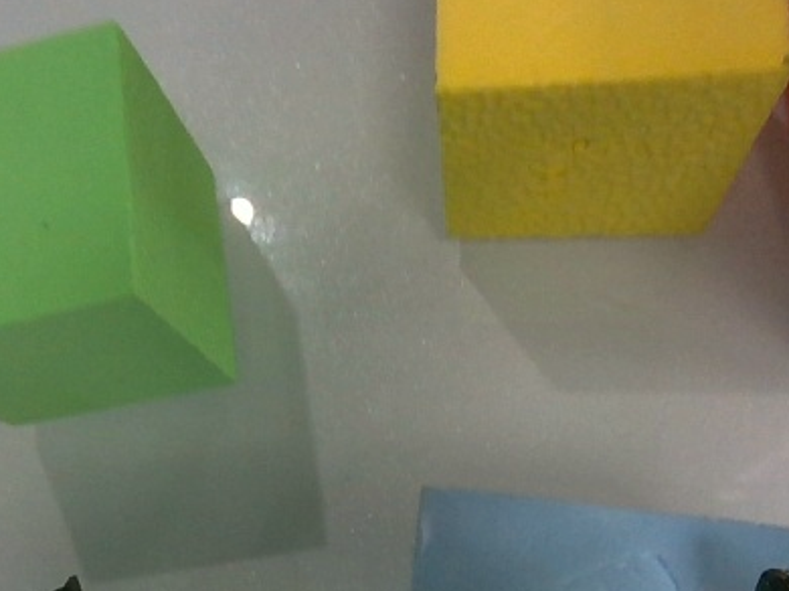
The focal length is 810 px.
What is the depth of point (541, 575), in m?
0.12
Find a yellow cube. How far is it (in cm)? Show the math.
Position in the image: (609, 75)
Opposite edges: (435, 80), (787, 80)
Size in pixels = 787 − 435 = 352 px
Actual size ≈ 6.0 cm
Distance from the camera = focal length × actual size ÷ size in pixels = 810 × 6.0 ÷ 352 = 13.8 cm
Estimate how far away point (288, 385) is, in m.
0.21
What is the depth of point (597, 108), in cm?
14.7
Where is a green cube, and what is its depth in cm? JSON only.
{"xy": [23, 227], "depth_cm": 15.4}
